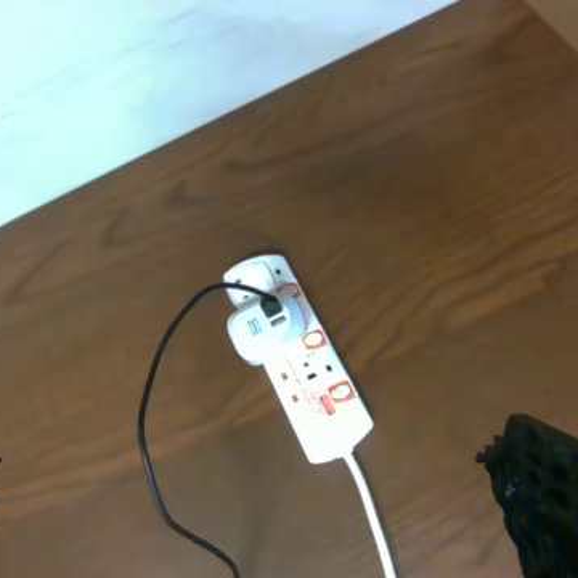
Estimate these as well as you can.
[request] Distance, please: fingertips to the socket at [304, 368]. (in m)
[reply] 0.406 meters.
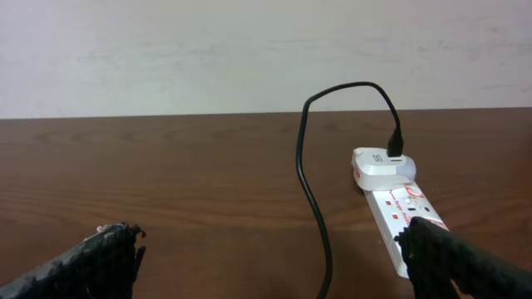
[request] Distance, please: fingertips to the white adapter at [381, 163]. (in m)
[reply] 0.280 meters.
